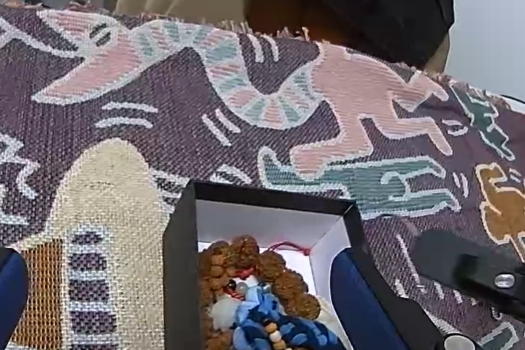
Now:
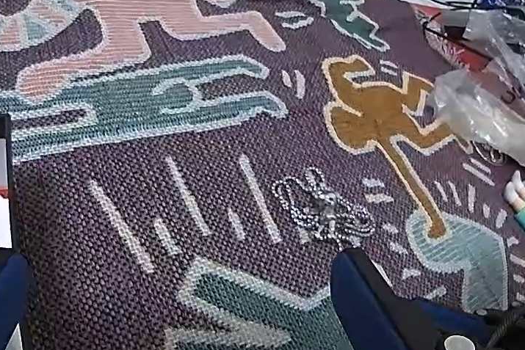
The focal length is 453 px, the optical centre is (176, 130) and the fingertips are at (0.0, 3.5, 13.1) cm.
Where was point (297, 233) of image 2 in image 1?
[470, 298]
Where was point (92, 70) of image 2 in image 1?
[339, 156]
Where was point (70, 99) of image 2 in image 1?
[331, 180]
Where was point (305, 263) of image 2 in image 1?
[474, 319]
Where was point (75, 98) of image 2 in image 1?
[334, 180]
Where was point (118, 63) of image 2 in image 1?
[355, 153]
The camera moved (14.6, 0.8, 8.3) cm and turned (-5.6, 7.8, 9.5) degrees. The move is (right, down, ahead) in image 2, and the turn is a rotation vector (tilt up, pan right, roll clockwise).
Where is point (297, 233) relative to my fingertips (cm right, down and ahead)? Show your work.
In image 1: (470, 298)
Lens distortion: too large to triangulate
Depth ≈ 25.7 cm
Right of the camera ≈ 7.1 cm
Down from the camera ≈ 6.1 cm
Offset = (right, down, depth) - fingertips = (7.1, 6.1, 25.7) - (0.0, 3.5, 13.1) = (7.1, 2.6, 12.6) cm
Between the fingers? no
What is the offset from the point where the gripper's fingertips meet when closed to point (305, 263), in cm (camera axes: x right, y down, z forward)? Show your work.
In image 1: (474, 319)
Lens distortion: too large to triangulate
Depth ≈ 24.5 cm
Right of the camera ≈ 7.4 cm
Down from the camera ≈ 7.7 cm
Offset = (right, down, depth) - fingertips = (7.4, 7.7, 24.5) - (0.0, 3.5, 13.1) = (7.4, 4.2, 11.4) cm
Between the fingers? no
